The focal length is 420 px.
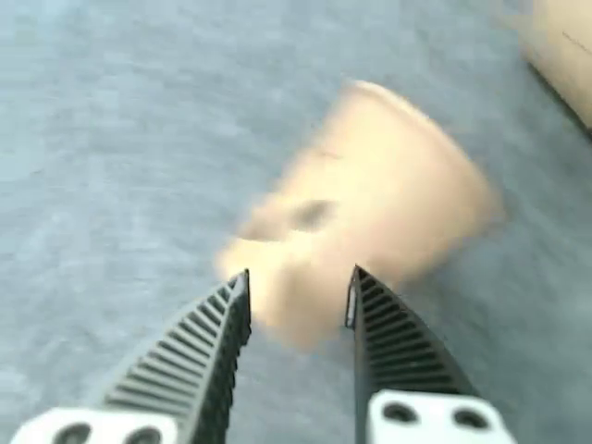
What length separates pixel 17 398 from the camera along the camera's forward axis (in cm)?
19.0

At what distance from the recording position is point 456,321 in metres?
0.188

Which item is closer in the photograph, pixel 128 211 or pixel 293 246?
pixel 293 246

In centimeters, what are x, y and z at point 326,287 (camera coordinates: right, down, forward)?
(1.0, 2.2, 14.0)

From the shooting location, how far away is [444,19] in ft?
0.696

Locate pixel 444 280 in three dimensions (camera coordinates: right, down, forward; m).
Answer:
(0.068, 0.026, 0.191)

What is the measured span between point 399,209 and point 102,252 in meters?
0.143

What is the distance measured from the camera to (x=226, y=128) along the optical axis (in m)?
0.208

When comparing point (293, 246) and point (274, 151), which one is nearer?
point (293, 246)

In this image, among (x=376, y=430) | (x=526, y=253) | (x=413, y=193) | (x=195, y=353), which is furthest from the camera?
(x=526, y=253)

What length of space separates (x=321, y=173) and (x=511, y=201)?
0.107 m

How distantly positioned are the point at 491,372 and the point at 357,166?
0.117 m

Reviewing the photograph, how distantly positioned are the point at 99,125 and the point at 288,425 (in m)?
0.170

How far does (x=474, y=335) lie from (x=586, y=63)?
0.120 m

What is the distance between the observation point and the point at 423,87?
207mm

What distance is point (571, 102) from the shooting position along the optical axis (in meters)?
0.179

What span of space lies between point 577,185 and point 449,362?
0.151m

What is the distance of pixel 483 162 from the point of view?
0.655 ft

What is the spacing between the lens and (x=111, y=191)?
204 mm

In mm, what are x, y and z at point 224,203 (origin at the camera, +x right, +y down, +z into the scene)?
(-34, -10, 202)

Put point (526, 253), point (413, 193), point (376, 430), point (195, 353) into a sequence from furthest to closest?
point (526, 253) → point (413, 193) → point (195, 353) → point (376, 430)

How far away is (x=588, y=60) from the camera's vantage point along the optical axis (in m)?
0.161

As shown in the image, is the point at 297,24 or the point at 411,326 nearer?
the point at 411,326
